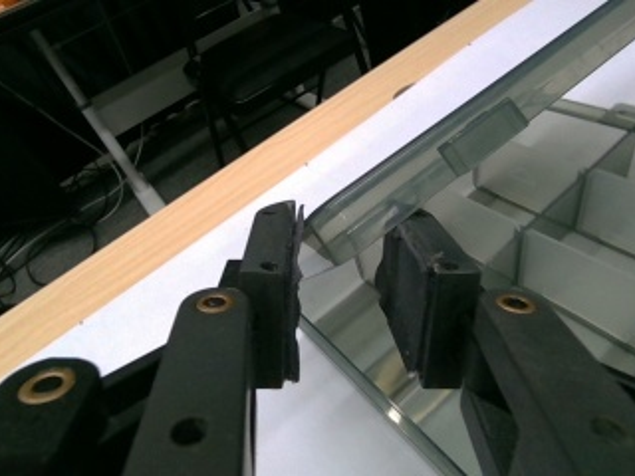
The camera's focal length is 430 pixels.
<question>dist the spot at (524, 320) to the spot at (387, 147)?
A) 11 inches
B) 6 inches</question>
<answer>A) 11 inches</answer>
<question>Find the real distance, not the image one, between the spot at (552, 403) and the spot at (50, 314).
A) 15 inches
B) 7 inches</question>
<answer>A) 15 inches</answer>
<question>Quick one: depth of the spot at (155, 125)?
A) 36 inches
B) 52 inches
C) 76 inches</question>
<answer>C) 76 inches</answer>
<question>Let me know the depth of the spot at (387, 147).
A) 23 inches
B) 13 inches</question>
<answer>B) 13 inches</answer>
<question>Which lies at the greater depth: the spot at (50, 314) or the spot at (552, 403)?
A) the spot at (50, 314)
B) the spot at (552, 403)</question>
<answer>A) the spot at (50, 314)</answer>
